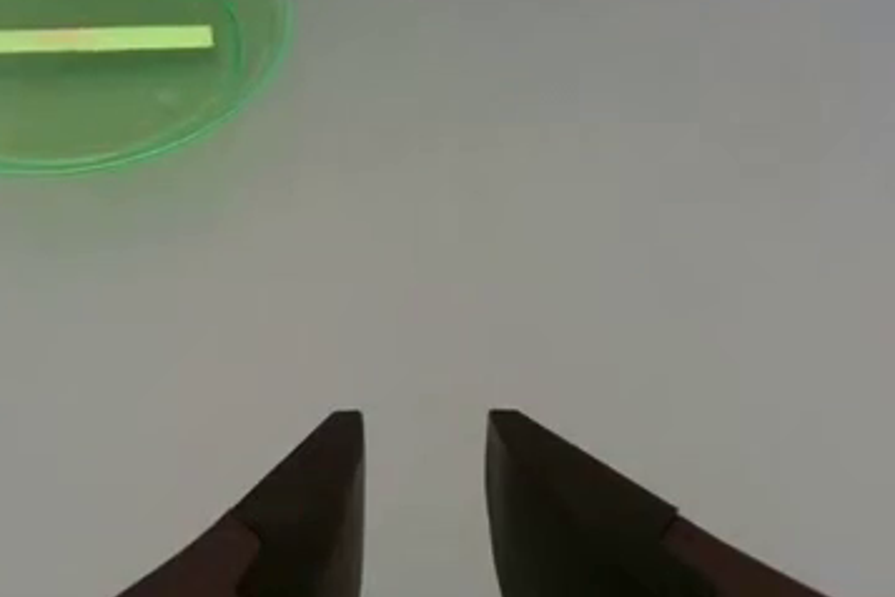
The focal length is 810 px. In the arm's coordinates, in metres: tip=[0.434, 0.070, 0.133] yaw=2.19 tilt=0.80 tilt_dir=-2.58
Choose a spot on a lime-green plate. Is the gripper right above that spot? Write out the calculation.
Lime-green plate: at (41, 51)
Going straight down, the gripper lands at: (358, 574)
Gap right in the image ≈ -0.115 m
Gap up in the image ≈ 0.180 m
Image right, in the arm's axes = (cos(yaw), sin(yaw)) = (cos(2.19), sin(2.19)) = (-0.580, 0.814)
Image up, in the arm's axes = (-sin(yaw), cos(yaw)) = (-0.814, -0.580)
Move = gap right × image right + gap up × image up = -0.115 × (-0.580, 0.814) + 0.180 × (-0.814, -0.580) = (-0.080, -0.198) m
Goal = tip + move = (0.434, 0.070) + (-0.080, -0.198) = (0.354, -0.128) m
Distance to move = √((-0.080)² + (-0.198)²) = 0.214 m
Lined up (within 0.02 m)? 0.214 ≥ 0.02, so no
